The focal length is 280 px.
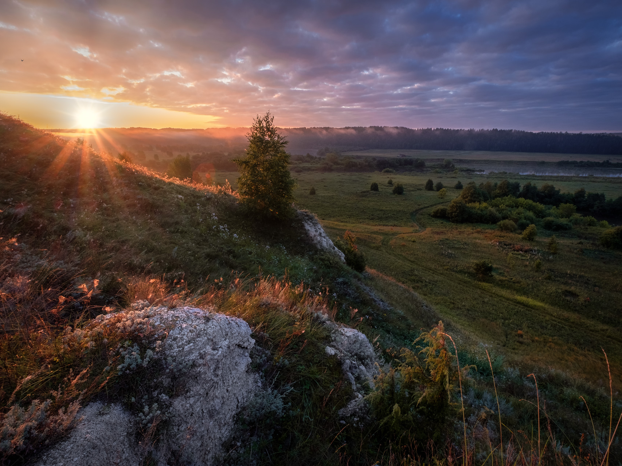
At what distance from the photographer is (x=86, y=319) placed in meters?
4.44

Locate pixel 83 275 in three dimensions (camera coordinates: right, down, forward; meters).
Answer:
(-5.10, 0.94, 6.26)

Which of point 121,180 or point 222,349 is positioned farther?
point 121,180

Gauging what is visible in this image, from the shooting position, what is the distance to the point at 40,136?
15.1 m

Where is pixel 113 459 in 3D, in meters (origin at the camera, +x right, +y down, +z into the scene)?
(-1.77, 2.04, 2.51)

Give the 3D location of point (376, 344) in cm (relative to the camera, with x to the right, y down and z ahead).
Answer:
(188, 320, 790)

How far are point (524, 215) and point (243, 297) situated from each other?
7115 cm

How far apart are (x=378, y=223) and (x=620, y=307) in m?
31.2

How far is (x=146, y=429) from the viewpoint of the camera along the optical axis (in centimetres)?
286

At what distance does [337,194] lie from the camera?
70.9m

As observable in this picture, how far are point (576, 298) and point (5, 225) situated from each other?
40.1m

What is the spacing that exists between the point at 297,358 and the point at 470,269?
32.6m

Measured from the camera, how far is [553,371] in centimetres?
1319

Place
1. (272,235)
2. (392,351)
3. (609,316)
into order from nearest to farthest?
(392,351) < (272,235) < (609,316)

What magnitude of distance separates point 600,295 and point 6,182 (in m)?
44.9

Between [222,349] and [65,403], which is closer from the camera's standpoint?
[65,403]

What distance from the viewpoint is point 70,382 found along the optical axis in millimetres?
2892

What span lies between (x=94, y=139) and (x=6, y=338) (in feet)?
98.1

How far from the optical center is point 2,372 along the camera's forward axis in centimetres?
288

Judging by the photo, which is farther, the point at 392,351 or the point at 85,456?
the point at 392,351

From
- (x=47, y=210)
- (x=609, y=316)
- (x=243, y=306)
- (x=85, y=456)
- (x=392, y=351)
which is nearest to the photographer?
(x=85, y=456)

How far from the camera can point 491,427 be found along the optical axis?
5740mm

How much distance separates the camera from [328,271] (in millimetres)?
17270
